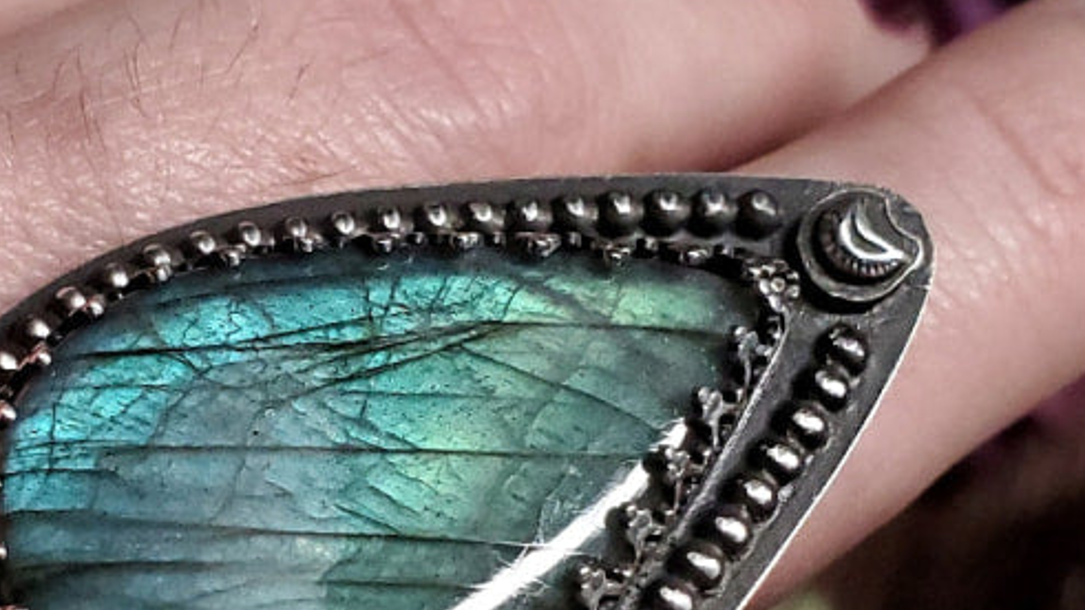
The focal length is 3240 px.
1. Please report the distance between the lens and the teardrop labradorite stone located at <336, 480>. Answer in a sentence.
The teardrop labradorite stone located at <336, 480> sits 15.2 cm from the camera.
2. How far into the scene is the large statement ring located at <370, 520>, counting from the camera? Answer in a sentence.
The range from the camera to the large statement ring located at <370, 520> is 15.1 cm.
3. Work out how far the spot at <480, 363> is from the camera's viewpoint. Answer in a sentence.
In camera coordinates, the spot at <480, 363> has a depth of 15.4 cm.
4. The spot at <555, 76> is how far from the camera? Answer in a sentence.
The depth of the spot at <555, 76> is 17.7 cm.
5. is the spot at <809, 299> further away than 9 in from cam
no
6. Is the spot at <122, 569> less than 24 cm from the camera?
yes
